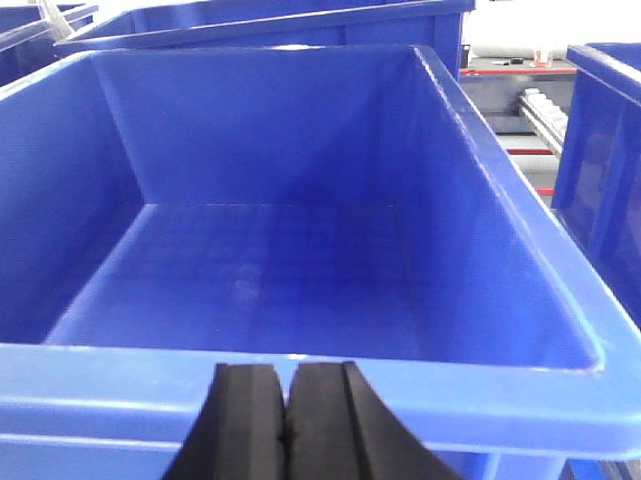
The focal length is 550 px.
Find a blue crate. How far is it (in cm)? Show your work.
Pixel: (314, 25)
Endpoints: (68, 38), (460, 38)
Size in the image = 460 − 68 = 392 px
Real size ≈ 46.3 cm
Distance = focal length × real size / size in the image = 550 × 46.3 / 392 = 65.0 cm
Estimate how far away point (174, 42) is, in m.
0.627
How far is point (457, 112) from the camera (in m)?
0.348
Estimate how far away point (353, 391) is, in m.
0.099
